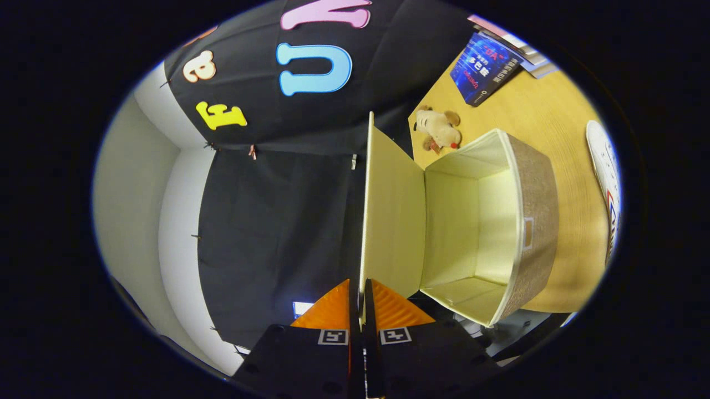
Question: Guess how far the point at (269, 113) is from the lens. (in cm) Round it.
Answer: 81 cm.

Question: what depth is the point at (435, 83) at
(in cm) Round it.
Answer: 52 cm.

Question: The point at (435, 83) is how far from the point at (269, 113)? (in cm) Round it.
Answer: 87 cm.

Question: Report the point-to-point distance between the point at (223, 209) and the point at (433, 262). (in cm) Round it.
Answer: 124 cm.

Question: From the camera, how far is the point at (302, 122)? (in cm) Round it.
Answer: 92 cm.

